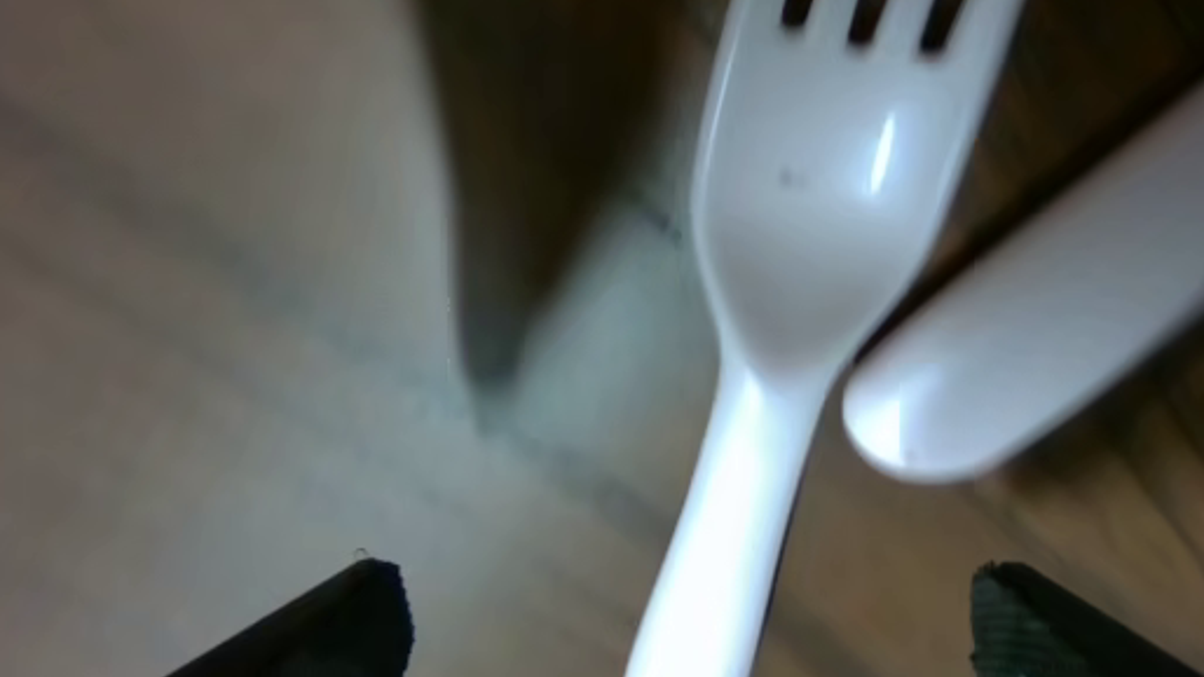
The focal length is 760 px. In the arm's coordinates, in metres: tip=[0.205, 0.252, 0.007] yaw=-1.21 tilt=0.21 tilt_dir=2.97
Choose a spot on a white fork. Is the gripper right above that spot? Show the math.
White fork: pixel (839, 127)
Spot straight below the gripper: (686, 501)
Error right in the image ≈ 0.015 m
Error up in the image ≈ 0.055 m
Image right, in the arm's axes = (cos(yaw), sin(yaw)) = (cos(-1.21), sin(-1.21)) = (0.353, -0.936)
Image up, in the arm's axes = (-sin(yaw), cos(yaw)) = (0.936, 0.353)
Move = error right * image right + error up * image up = 0.015 * (0.353, -0.936) + 0.055 * (0.936, 0.353) = (0.057, 0.005) m
Target = tip + move = (0.205, 0.252) + (0.057, 0.005) = (0.262, 0.257) m
Distance to move = sqrt(0.057^2 + 0.005^2) = 0.057 m
Lined up (within 0.02 m)? 0.057 >= 0.02, so no
